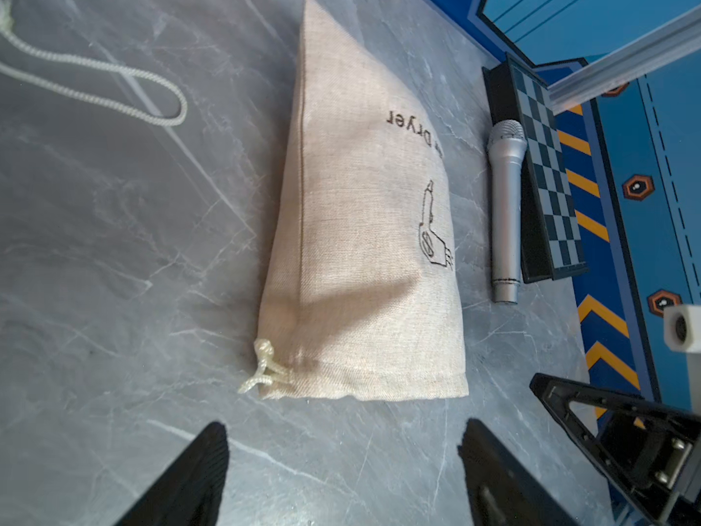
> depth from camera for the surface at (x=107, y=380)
0.163 m
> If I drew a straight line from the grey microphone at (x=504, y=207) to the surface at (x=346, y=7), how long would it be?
0.282 m
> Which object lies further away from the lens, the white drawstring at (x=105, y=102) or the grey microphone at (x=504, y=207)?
the grey microphone
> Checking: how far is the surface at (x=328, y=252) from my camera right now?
0.201 m
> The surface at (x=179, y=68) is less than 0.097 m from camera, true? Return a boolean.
false
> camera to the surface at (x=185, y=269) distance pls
0.192 m
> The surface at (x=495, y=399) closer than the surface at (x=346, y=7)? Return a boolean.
false
